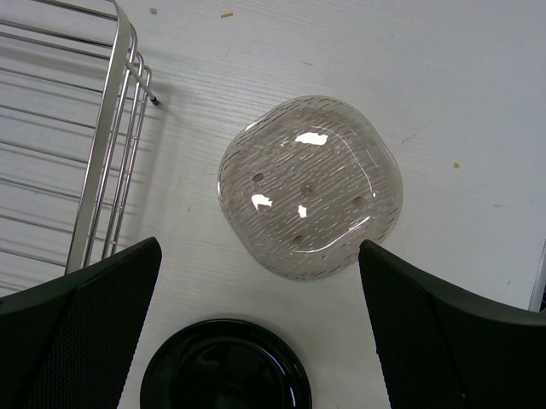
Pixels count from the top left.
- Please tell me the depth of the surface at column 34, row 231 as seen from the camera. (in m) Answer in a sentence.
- The surface at column 34, row 231 sits about 0.306 m away.
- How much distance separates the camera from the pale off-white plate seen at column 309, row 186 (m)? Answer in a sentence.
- I'd say 0.298 m.
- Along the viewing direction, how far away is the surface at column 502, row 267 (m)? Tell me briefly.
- 0.299 m from the camera.
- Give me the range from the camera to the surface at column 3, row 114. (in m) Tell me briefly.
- Close to 0.304 m.
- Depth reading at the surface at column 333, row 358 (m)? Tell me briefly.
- 0.304 m.
